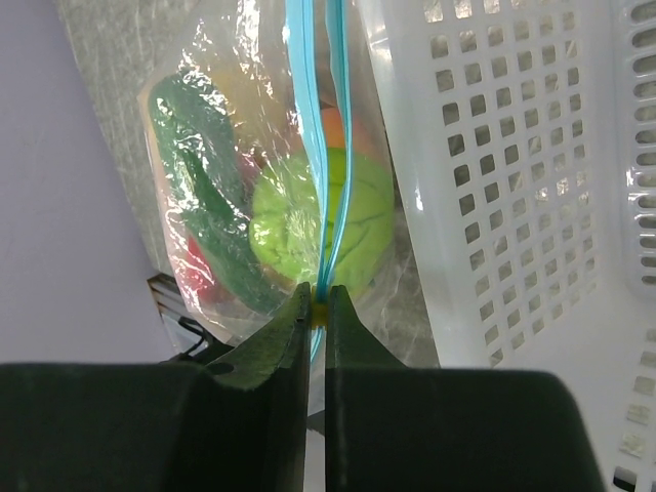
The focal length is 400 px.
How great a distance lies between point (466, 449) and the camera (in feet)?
0.096

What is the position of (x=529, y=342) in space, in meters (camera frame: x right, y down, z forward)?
(0.080, 0.041, 0.165)

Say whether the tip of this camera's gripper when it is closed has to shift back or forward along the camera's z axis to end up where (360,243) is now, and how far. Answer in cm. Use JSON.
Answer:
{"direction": "forward", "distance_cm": 3.1}

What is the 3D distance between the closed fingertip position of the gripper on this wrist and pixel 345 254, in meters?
0.032

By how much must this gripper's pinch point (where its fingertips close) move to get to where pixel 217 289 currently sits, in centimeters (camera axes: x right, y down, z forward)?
(-5.7, 0.5, 6.2)

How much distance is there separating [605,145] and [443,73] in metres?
0.094

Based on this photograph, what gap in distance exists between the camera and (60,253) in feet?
2.067

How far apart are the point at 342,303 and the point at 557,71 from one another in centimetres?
12.5

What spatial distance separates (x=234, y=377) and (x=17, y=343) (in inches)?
28.56

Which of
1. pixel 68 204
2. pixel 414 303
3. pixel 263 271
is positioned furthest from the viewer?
pixel 68 204

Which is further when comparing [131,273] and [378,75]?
[131,273]

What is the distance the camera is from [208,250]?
20.4 cm

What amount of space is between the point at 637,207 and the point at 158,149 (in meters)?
0.222

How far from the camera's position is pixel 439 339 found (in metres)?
0.150

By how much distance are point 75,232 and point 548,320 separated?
696 millimetres

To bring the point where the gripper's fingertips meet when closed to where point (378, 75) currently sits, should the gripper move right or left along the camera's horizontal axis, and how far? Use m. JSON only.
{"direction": "right", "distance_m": 0.019}

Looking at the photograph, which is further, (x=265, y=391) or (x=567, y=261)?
(x=567, y=261)

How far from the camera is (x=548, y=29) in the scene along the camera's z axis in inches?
5.90

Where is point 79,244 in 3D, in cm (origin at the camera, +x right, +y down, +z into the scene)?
(-41.6, 0.1, 64.7)

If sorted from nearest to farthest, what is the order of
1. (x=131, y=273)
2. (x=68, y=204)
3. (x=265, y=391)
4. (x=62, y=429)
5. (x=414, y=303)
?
(x=62, y=429) < (x=265, y=391) < (x=414, y=303) < (x=68, y=204) < (x=131, y=273)

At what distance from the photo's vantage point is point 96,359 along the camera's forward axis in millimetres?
691

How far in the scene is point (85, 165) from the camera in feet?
2.094

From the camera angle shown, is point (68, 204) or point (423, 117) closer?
point (423, 117)

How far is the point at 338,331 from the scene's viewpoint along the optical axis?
0.316ft

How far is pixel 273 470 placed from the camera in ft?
0.230

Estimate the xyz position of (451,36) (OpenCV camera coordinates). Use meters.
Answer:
(0.037, -0.066, 0.128)

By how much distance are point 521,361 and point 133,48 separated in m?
0.496
